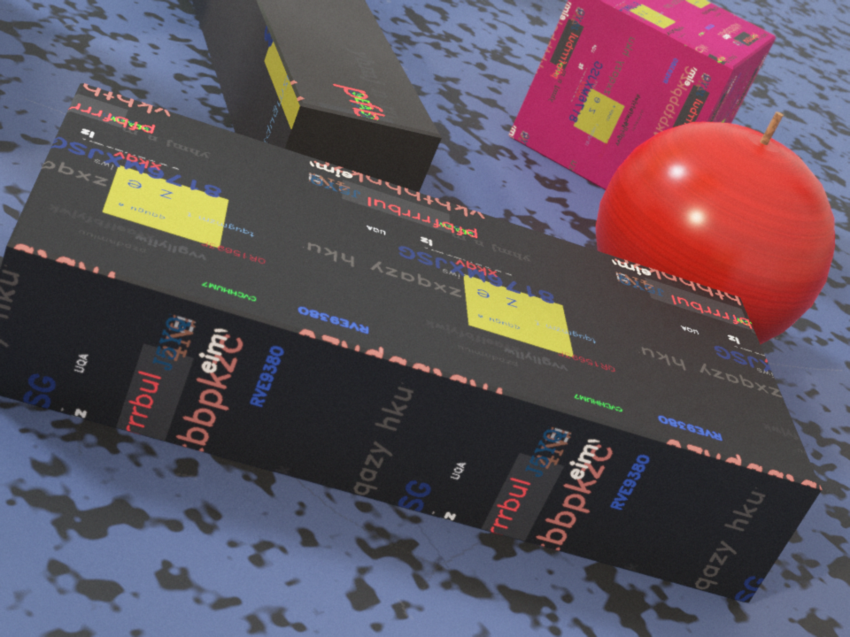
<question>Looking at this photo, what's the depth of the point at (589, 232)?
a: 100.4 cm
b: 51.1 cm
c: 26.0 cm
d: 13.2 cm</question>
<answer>b</answer>
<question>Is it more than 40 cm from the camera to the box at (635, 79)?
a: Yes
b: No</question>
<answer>a</answer>
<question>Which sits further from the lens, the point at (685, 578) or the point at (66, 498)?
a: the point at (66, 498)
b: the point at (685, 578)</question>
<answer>b</answer>
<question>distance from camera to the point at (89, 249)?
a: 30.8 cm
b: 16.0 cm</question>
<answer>a</answer>
